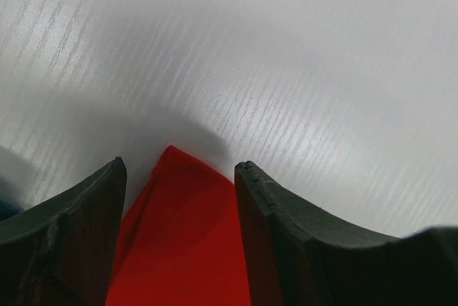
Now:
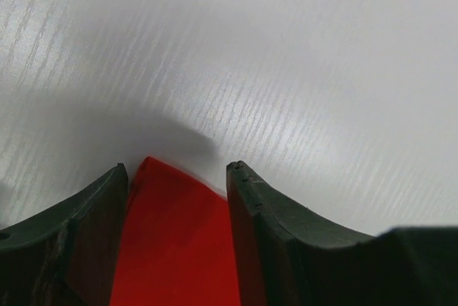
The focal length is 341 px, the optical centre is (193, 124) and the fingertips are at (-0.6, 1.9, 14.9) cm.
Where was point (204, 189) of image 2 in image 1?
[226, 183]
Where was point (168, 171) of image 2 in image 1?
[189, 162]
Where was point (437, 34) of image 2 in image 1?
out of view
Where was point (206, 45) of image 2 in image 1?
[229, 44]
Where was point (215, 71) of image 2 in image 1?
[239, 68]
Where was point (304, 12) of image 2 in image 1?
[330, 13]
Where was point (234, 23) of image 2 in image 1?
[258, 23]
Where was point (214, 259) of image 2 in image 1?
[232, 254]
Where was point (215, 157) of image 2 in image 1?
[237, 151]
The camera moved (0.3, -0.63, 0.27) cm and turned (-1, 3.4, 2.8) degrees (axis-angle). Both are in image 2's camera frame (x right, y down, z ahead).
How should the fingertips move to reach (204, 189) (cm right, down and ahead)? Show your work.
Match in image 1: (226, 183)
Lens distortion: small
With the camera's turn undone = (226, 183) rotated by (1, -3.4, -2.8) degrees = (208, 175)
Shift in y = 175 - 189 = -14 px
Pixels from centre = 175 - 124 = 51 px
Depth = (focal length × move down - pixels from centre × move ahead) / shift = (341 × (-0.63) - 51 × 0.27) / (-14) = (-214.83 - 13.77) / (-14) = -228.6 / (-14) = 16.3 cm
Right of the camera = (x - centre x) × depth / focal length = (204 - 193) × 16.3 / 341 = 0.5 cm
Down from the camera = (y - centre y) × depth / focal length = (189 - 124) × 16.3 / 341 = 3.1 cm
Offset = (right, down, depth) - fingertips = (0.5, 3.1, 16.3) - (-0.6, 1.9, 14.9) = (1.1, 1.2, 1.4) cm
If I closed now, would that point be between the fingertips? no
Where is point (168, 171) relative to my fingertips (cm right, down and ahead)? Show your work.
Match in image 1: (189, 162)
Lens distortion: small
With the camera's turn undone = (189, 162) rotated by (1, -3.4, -2.8) degrees = (170, 157)
Shift in y = 157 - 171 = -14 px
Pixels from centre = 157 - 124 = 33 px
Depth = (focal length × move down - pixels from centre × move ahead) / shift = (341 × (-0.63) - 33 × 0.27) / (-14) = (-214.83 - 8.91) / (-14) = -223.74 / (-14) = 16.0 cm
Right of the camera = (x - centre x) × depth / focal length = (168 - 193) × 16.0 / 341 = -1.2 cm
Down from the camera = (y - centre y) × depth / focal length = (171 - 124) × 16.0 / 341 = 2.2 cm
Offset = (right, down, depth) - fingertips = (-1.2, 2.2, 16.0) - (-0.6, 1.9, 14.9) = (-0.6, 0.3, 1.1) cm
If I closed now, would that point be between the fingertips? maybe
